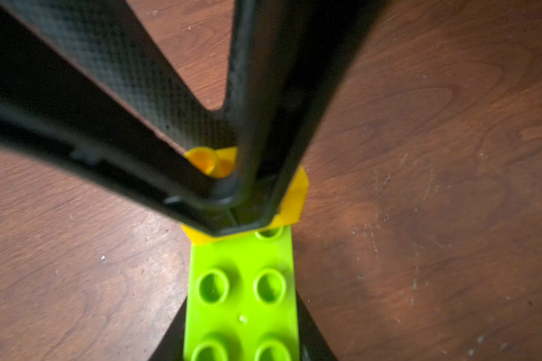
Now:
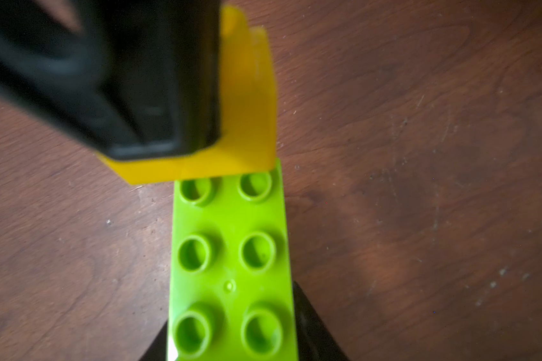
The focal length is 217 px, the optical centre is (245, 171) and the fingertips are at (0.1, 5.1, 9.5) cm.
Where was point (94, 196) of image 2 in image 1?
[92, 231]
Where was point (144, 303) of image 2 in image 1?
[129, 343]
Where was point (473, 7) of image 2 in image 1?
[456, 70]
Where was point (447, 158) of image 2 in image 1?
[428, 218]
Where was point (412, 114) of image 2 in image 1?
[396, 171]
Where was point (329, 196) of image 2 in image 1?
[312, 247]
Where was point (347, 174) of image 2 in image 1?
[331, 227]
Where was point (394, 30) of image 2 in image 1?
[381, 88]
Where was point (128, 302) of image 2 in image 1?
[114, 341]
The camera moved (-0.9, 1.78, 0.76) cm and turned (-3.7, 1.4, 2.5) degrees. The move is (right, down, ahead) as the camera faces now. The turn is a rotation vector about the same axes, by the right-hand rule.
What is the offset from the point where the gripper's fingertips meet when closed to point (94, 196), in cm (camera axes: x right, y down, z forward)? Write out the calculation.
Same point in image 1: (92, 231)
Lens distortion: small, but non-square pixels can throw off triangulation
Depth ≈ 13.5 cm
Right of the camera = (x - centre x) · depth / focal length = (94 - 245) · 13.5 / 217 = -9.4 cm
Down from the camera = (y - centre y) · depth / focal length = (196 - 171) · 13.5 / 217 = 1.6 cm
Offset = (right, down, depth) - fingertips = (-9.4, 1.6, 13.5) - (0.1, 5.1, 9.5) = (-9.5, -3.5, 4.0) cm
Between the fingers? no
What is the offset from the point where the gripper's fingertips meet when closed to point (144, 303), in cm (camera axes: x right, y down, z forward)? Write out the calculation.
Same point in image 1: (129, 343)
Lens distortion: small
With the camera's turn undone = (129, 343) rotated by (3.7, -1.4, -2.5) degrees = (135, 328)
Shift in y = 328 - 303 = 25 px
Pixels from centre = 328 - 171 = 157 px
Depth = (focal length · move down - pixels from centre · move ahead) / shift = (217 · 1.78 - 157 · 0.76) / 25 = (386.26 - 119.32) / 25 = 266.94 / 25 = 10.7 cm
Right of the camera ≈ -5.0 cm
Down from the camera ≈ 6.1 cm
Offset = (right, down, depth) - fingertips = (-5.0, 6.1, 10.7) - (0.1, 5.1, 9.5) = (-5.1, 1.0, 1.2) cm
Between the fingers? no
